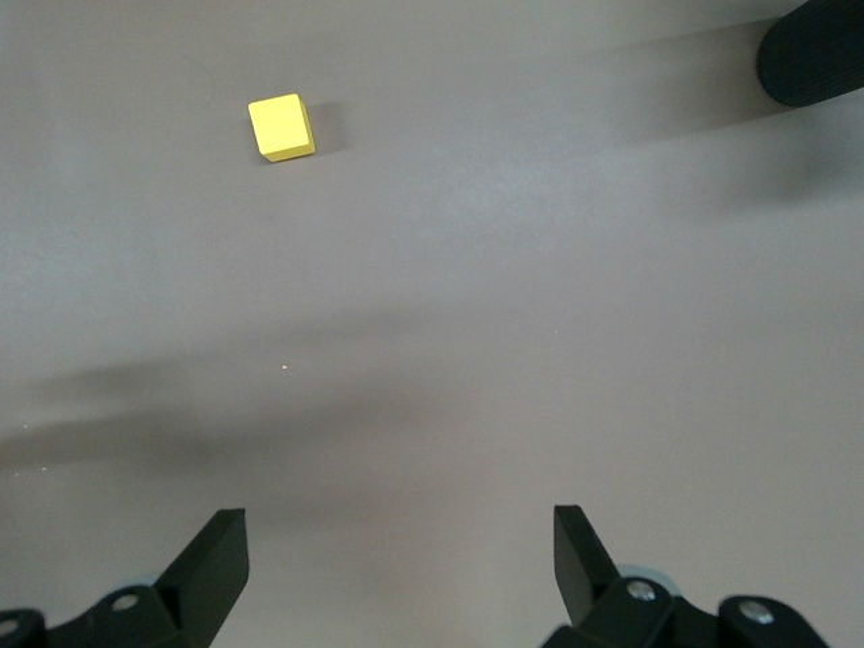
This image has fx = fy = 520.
Query: If I want the fingers aimed exactly at the yellow block at (280, 120), how do I shift them without going forward?
Result: Move 0.135 m left and 0.217 m up.
Query: The yellow block at (280, 120): how far in front of the fingers, along the direction the hand points?
Result: 0.367 m ahead.
